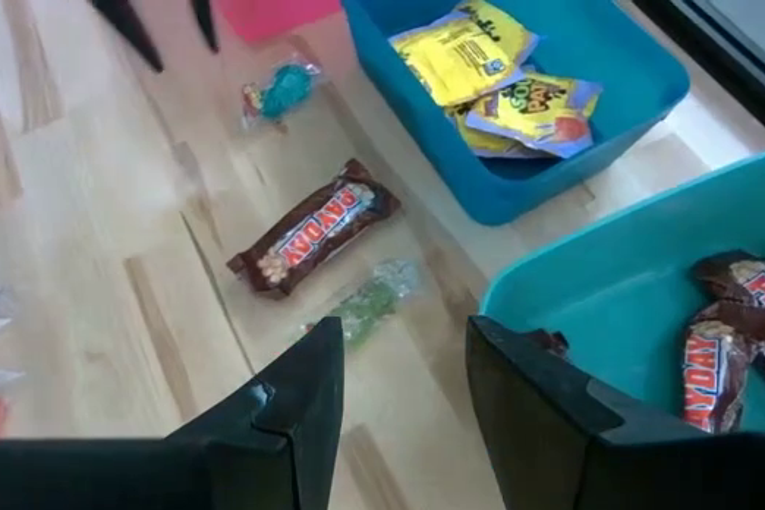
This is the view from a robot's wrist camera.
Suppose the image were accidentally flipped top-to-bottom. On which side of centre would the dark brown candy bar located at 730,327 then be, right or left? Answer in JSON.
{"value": "right"}

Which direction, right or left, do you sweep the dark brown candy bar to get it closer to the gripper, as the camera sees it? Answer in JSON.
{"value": "left"}

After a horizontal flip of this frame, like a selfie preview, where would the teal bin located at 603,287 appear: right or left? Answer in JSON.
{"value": "left"}

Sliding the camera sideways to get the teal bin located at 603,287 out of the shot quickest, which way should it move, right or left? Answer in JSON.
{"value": "left"}

